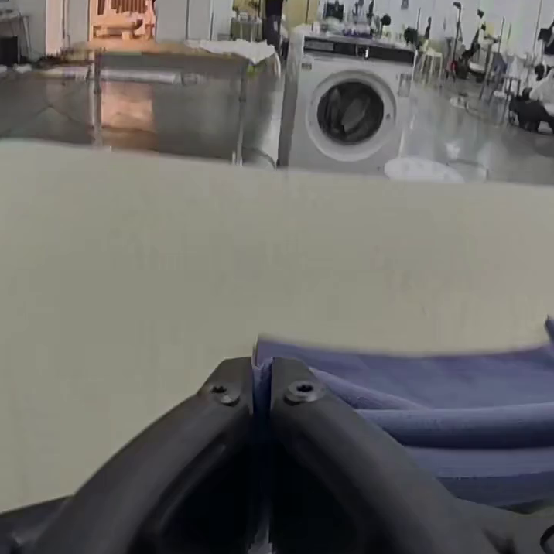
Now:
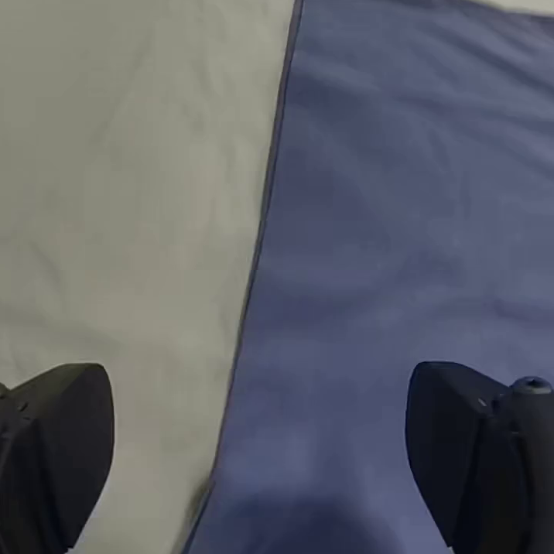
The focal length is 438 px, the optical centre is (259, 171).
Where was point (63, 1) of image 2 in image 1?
[69, 372]
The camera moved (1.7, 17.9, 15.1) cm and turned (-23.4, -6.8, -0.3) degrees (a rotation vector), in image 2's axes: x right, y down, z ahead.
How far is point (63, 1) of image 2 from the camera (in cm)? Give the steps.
Match in image 1: (69, 372)
Lens distortion: too large to triangulate
Depth by eye ≈ 34.0 cm
